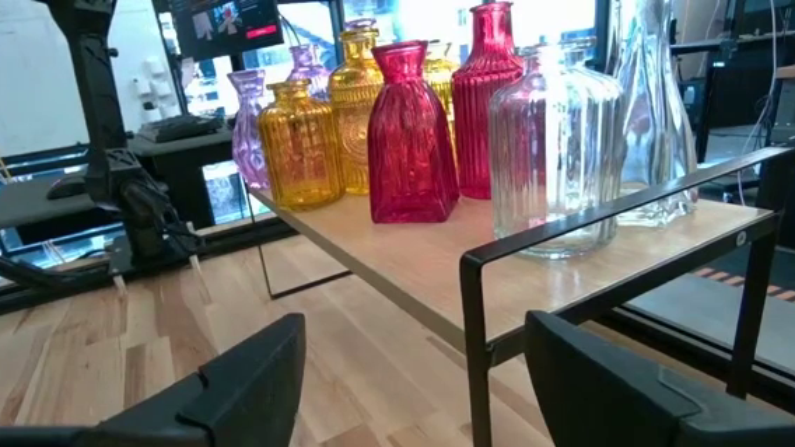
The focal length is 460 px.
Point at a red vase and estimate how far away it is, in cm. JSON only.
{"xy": [413, 188], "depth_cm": 29.4}
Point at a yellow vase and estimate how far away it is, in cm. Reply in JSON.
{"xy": [298, 133], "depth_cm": 34.5}
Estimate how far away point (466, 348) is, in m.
0.17
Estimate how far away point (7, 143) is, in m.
2.65
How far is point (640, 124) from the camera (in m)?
0.23
